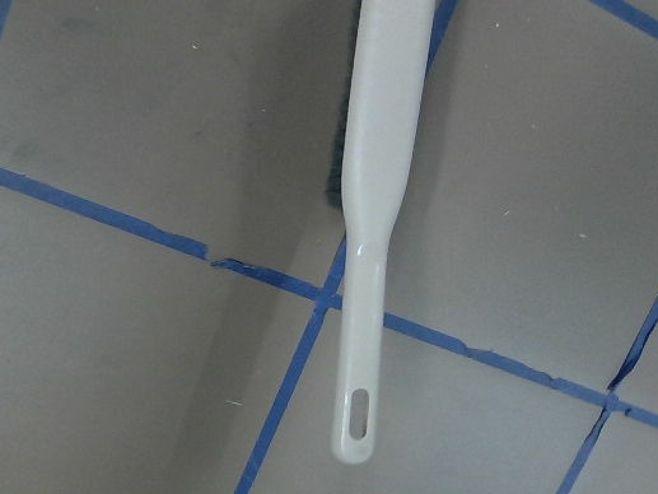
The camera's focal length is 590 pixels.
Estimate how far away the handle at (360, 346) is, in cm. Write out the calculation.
Physical size ≈ 12.3 cm
Endpoints: (351, 463), (369, 242)
Size in pixels = √((369 - 351)² + (463 - 242)²) = 222 px
Distance from the camera = focal length · physical size / size in pixels = 590 · 12.3 / 222 = 32.7 cm
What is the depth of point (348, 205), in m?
0.330
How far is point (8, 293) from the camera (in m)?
0.364
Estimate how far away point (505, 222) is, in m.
0.398
